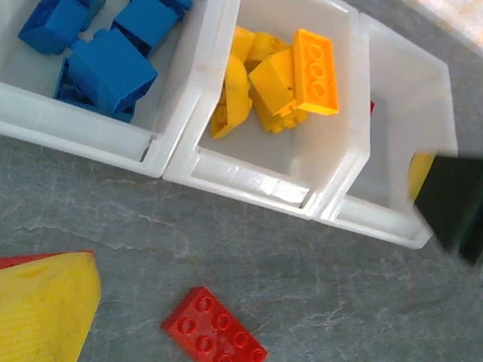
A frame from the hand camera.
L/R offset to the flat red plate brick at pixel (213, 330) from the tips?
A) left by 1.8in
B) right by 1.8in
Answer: A) left by 1.8in
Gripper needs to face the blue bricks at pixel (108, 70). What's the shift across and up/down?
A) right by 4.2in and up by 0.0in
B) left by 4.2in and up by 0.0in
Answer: B) left by 4.2in and up by 0.0in
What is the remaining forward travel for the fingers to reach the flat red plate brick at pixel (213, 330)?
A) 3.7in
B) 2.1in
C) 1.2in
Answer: A) 3.7in
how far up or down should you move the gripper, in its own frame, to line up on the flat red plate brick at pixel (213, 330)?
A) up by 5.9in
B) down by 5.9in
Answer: B) down by 5.9in
